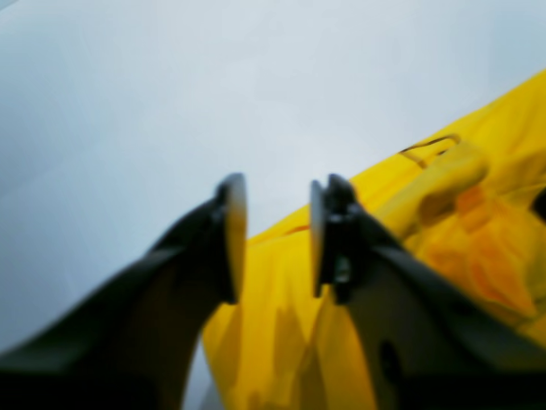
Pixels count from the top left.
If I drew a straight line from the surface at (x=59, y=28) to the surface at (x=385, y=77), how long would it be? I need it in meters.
The 3D distance between the surface at (x=59, y=28) and the surface at (x=385, y=77) comes to 0.381 m.
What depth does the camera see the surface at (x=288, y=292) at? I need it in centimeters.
The depth of the surface at (x=288, y=292) is 23.6 cm.
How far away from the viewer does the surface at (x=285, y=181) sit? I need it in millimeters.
Along the camera's viewing axis, the surface at (x=285, y=181) is 269 mm out.
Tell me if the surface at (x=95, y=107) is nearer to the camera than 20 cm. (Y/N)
N
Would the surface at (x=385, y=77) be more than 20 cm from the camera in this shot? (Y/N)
Y
